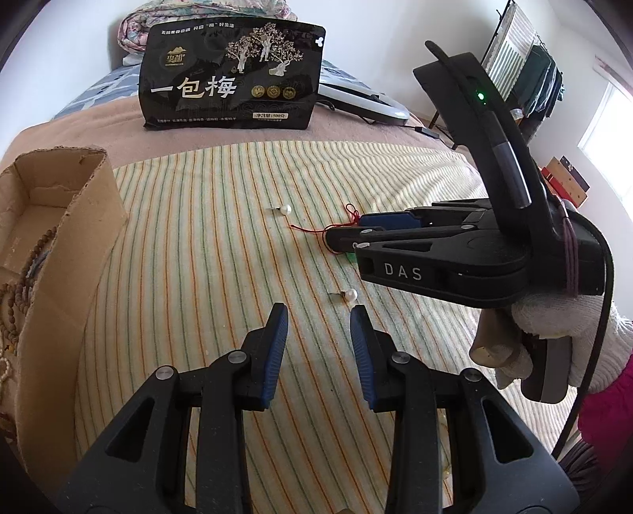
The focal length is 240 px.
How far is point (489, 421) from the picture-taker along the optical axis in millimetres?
44

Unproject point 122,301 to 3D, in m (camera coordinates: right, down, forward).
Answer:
(-0.123, 0.033, 0.115)

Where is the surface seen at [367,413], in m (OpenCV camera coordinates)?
(0.029, 0.096, 0.117)

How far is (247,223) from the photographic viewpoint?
7.09 inches

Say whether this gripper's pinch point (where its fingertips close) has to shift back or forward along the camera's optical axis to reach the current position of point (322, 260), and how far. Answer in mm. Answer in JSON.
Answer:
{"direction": "forward", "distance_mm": 46}

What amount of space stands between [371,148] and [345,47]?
1482 mm

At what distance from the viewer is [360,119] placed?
1.285ft

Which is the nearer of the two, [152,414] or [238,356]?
[152,414]

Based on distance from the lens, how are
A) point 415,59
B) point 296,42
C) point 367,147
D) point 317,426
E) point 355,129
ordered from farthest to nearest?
point 415,59 → point 355,129 → point 367,147 → point 296,42 → point 317,426

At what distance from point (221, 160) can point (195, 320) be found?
0.16m

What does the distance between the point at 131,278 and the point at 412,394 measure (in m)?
0.17

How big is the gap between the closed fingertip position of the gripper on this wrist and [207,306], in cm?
6.5

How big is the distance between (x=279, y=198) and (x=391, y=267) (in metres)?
0.13

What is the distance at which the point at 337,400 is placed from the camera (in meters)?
0.12

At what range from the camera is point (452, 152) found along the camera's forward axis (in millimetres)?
429

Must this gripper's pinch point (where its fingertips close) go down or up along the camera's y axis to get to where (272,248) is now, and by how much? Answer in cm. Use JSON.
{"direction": "up", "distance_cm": 3.6}

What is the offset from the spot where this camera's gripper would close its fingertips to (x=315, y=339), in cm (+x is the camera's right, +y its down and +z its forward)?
(-0.1, 1.9, 0.8)

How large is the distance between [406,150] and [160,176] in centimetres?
34.3

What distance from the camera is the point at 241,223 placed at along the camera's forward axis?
0.18 metres

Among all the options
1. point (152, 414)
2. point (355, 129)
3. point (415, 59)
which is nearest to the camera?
point (152, 414)

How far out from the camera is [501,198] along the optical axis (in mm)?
73

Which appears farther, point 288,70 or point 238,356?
point 288,70

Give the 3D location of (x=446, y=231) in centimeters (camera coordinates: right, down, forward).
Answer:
(6.2, -0.9, 10.6)

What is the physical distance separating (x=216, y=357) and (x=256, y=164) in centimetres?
18.1

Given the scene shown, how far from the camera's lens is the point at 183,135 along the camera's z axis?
24.0cm

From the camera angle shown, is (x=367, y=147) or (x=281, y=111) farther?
(x=367, y=147)

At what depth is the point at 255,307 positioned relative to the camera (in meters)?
0.14
